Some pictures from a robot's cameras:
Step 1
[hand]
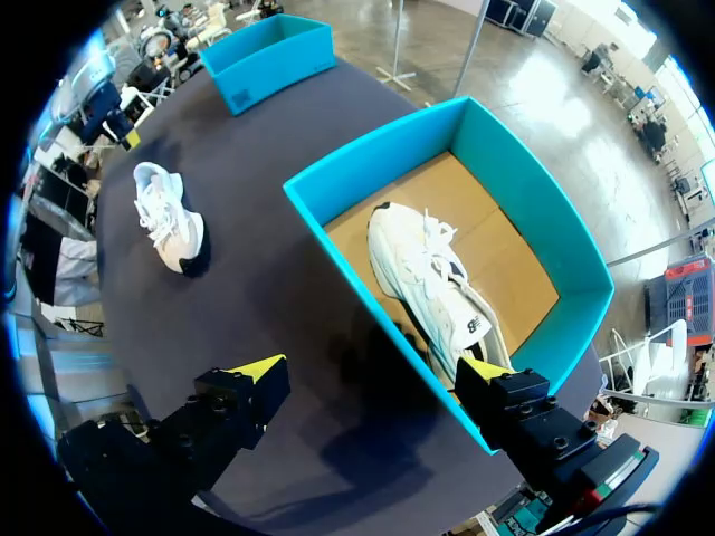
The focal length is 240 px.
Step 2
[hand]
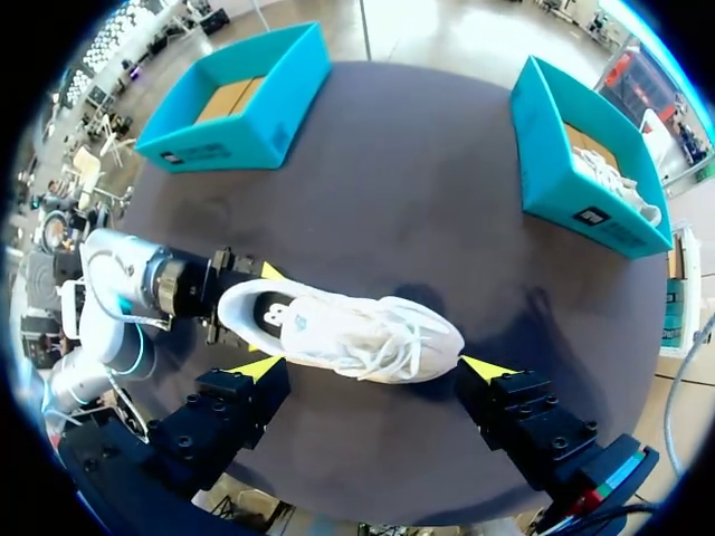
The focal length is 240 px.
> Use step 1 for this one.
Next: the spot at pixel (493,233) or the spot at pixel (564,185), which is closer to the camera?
The spot at pixel (493,233).
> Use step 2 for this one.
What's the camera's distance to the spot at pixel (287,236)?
33.6cm.
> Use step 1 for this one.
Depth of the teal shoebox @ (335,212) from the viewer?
34.5cm.
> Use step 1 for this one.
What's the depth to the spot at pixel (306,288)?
34.3cm.
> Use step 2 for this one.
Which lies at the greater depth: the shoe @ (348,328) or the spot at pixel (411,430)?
The spot at pixel (411,430).
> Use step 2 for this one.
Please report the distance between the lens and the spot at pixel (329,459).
29.4cm.
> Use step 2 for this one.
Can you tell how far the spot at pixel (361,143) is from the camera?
34.7cm.
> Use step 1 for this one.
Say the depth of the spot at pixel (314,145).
38.9cm.
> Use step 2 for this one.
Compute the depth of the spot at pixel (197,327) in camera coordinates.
33.2cm.
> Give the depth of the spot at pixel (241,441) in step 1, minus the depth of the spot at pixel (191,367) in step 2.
-27.1cm.
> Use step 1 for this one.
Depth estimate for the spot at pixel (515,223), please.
35.7cm.
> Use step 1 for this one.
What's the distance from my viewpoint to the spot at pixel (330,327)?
33.4cm.
